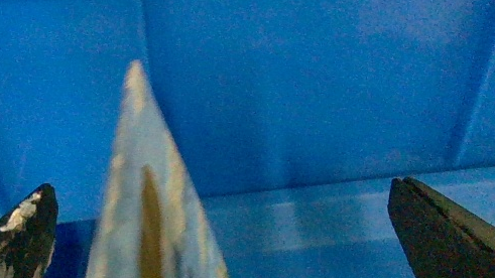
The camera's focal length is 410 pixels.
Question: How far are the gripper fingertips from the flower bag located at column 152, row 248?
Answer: Estimated at 24mm.

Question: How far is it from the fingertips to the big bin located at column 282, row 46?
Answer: The fingertips are 125mm from the big bin located at column 282, row 46.

